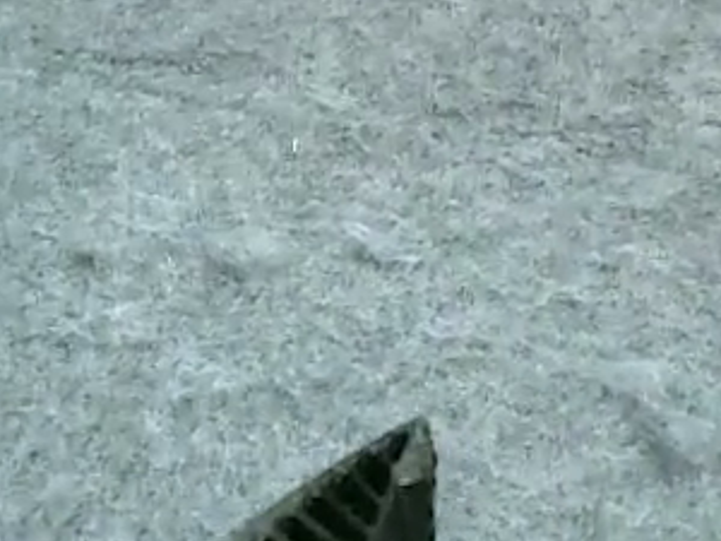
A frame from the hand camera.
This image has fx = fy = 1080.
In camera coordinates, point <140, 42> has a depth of 9 in.
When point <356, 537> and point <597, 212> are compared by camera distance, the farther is point <597, 212>.
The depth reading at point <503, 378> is 7 in.
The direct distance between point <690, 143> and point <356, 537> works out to 5 in.
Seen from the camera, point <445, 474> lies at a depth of 7 in.
